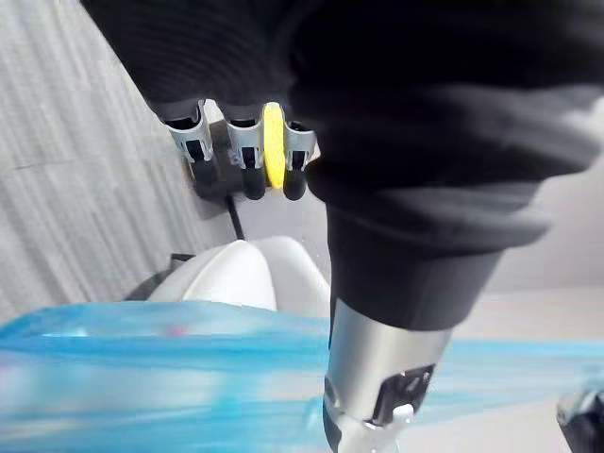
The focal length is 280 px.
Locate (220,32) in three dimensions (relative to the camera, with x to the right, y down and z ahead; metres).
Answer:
(-0.017, -0.038, 0.054)

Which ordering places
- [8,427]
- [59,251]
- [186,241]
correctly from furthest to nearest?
[186,241] > [59,251] > [8,427]

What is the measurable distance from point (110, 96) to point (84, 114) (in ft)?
0.37

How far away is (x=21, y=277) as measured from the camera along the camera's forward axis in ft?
1.96

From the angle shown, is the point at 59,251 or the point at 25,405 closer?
the point at 25,405

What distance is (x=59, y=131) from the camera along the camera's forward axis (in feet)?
2.26

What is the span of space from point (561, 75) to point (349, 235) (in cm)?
4.7

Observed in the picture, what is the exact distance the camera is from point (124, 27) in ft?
0.19

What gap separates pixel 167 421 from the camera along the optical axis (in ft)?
0.43

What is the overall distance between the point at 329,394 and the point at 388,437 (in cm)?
2.7

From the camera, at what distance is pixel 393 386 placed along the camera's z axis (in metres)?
0.09

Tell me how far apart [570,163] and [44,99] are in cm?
95.4

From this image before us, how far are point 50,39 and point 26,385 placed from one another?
36.31 inches

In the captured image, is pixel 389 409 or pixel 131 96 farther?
pixel 131 96

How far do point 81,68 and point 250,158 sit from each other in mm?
915

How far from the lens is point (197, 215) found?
1139 millimetres

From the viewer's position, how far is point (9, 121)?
597 mm

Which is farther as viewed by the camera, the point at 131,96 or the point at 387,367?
the point at 131,96

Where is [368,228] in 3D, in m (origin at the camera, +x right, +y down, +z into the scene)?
(0.014, -0.002, 0.067)

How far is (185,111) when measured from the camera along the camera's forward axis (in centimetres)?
9.9

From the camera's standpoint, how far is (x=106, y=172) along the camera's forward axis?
79.9cm

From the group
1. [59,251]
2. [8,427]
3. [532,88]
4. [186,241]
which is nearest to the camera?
[532,88]

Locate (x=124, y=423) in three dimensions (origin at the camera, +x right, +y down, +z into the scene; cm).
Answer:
(-8.2, 8.3, 12.6)
